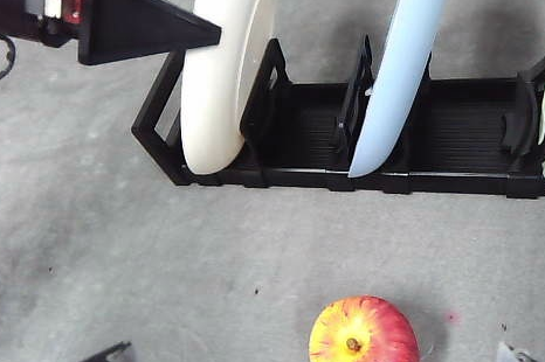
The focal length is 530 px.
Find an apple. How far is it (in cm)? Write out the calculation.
Position in the image: (364, 359)
Opposite edges: (310, 359), (416, 344)
Span in pixels = sqrt((416 - 310)^2 + (359 - 344)^2) = 107 px
True span: about 6.9 cm
Depth = focal length * true span / span in pixels = 530 * 6.9 / 107 = 34.2 cm
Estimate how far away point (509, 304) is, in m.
0.383
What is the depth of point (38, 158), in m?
0.593
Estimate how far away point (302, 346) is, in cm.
40.6
